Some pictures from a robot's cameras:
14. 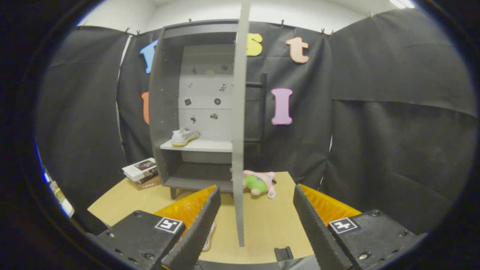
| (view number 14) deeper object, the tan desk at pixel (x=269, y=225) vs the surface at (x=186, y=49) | surface at (x=186, y=49) |
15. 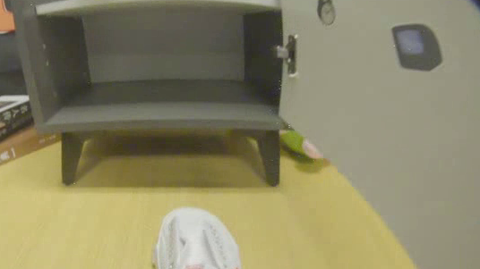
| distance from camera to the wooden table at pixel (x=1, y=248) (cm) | 22.5 |
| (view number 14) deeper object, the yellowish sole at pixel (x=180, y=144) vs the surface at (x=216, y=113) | surface at (x=216, y=113) |
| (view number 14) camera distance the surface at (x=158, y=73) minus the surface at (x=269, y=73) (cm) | -43.8 |
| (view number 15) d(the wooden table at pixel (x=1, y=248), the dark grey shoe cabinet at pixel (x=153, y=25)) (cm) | 55.9 |
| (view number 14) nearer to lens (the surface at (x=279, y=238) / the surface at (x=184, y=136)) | surface at (x=279, y=238) |
